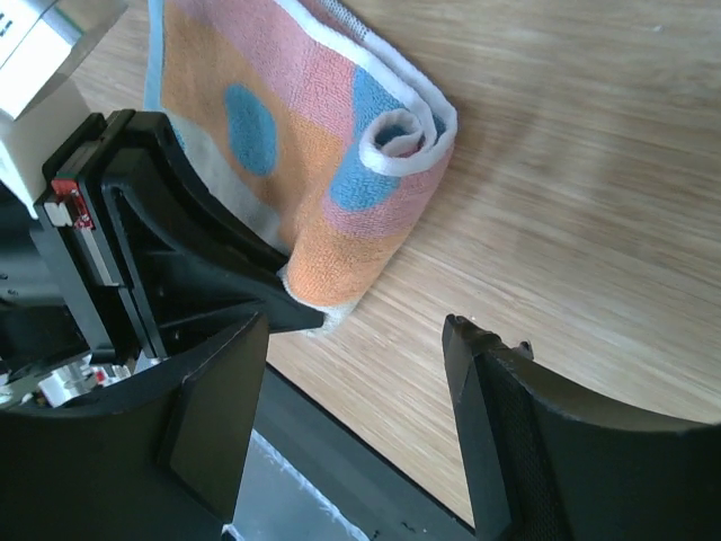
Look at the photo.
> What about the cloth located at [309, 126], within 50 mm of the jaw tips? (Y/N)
N
